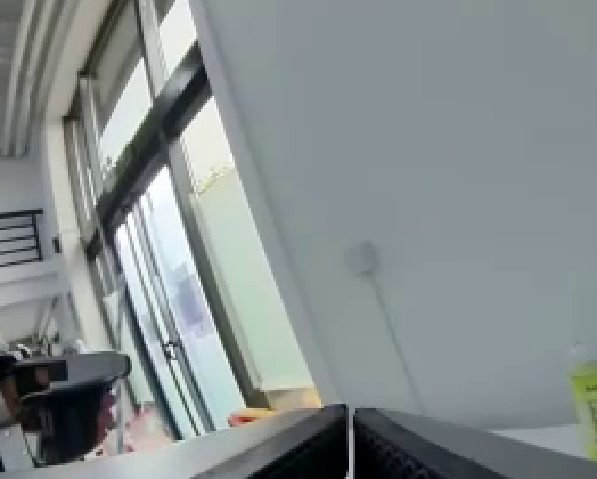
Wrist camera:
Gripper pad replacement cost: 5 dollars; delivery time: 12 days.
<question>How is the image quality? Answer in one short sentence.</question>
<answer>The image is soft and a bit blurry, with very bright windows.</answer>
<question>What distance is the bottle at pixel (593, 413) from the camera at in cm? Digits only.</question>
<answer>35</answer>
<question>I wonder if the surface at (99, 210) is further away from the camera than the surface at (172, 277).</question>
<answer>Yep.</answer>
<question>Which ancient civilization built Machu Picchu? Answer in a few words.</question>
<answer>The Inca</answer>
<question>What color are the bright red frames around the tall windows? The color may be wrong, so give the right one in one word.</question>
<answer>Black</answer>
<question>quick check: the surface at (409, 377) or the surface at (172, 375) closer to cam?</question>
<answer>surface at (409, 377)</answer>
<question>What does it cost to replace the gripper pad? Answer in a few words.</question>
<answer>5 dollars</answer>
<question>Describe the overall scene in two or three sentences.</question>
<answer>This is a tilted indoor view of a room with tall, dark-framed windows on the left and a large plain wall on the right. Dark gripper fingers poke in at the bottom edge, and a black object stands at the lower left. Part of a yellow-green item shows at the right edge.</answer>
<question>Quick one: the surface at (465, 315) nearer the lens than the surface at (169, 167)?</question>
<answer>Yep.</answer>
